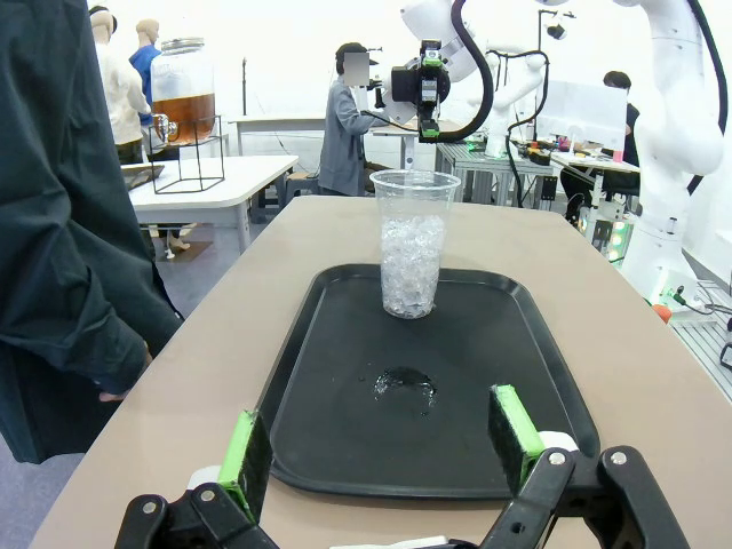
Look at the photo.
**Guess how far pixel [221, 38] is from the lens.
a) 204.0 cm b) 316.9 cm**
b)

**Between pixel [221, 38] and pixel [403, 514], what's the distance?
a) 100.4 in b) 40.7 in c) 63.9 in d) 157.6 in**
d)

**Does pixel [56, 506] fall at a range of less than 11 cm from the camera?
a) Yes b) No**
b)

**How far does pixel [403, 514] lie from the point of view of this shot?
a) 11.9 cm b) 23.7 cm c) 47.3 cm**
b)

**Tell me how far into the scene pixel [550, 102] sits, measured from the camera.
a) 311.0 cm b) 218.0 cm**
b)

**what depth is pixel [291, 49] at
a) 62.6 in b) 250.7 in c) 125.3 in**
c)

